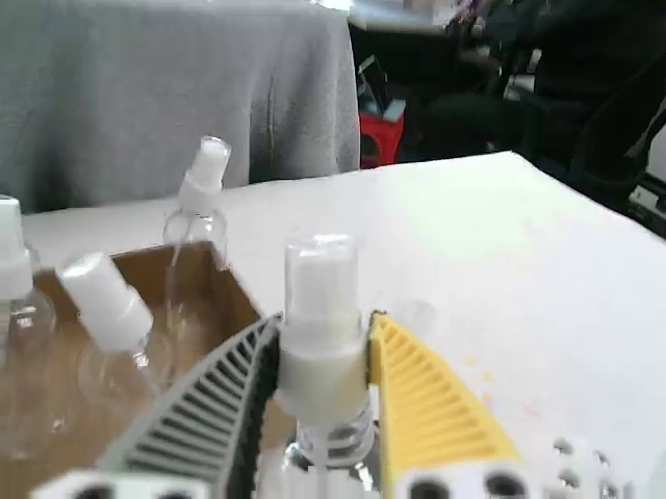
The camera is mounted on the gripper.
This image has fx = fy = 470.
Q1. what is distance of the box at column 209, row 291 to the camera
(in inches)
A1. It's 16.2 inches away.

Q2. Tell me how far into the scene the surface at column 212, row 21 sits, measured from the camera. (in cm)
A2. Somewhere near 47.9 centimeters.

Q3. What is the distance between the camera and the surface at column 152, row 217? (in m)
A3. 0.539 meters or so.

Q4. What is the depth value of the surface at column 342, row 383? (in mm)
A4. About 121 millimeters from the camera.

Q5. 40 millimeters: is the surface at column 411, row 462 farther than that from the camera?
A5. Yes.

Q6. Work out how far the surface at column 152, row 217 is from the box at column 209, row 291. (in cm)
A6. roughly 17.7 centimeters

